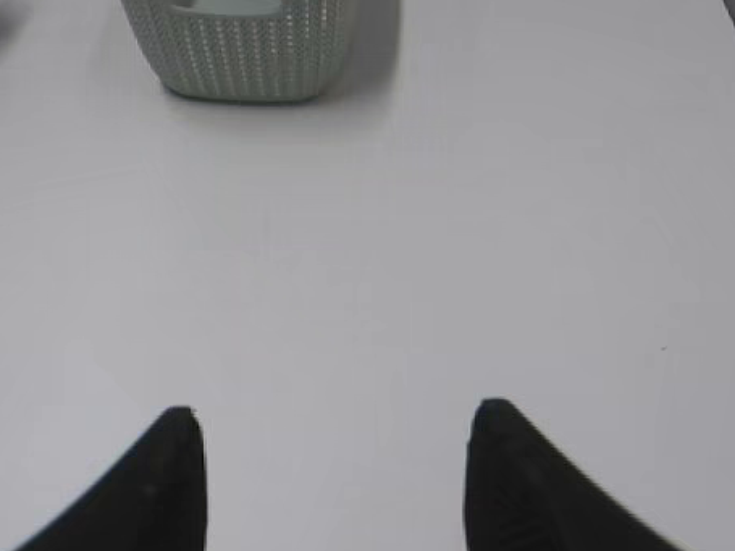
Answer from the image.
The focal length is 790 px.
Input: Could you work out how far sideways the hand has to go to line up with the basket at pixel 238,20 (inches)?
Output: left: 2.0 inches
Input: Given the gripper's current pointing direction, how far ahead of the fingertips is the basket at pixel 238,20 (inches)?
Output: around 15.4 inches
Input: vertical gripper-frame offset to the basket at pixel 238,20 (inches)?
Output: up: 1.1 inches
